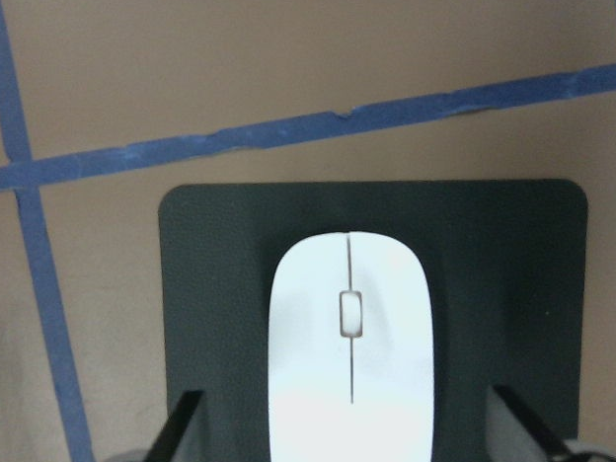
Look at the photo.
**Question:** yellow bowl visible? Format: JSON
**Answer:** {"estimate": false}

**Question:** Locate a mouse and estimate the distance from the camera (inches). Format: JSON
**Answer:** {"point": [349, 360], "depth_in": 6.8}

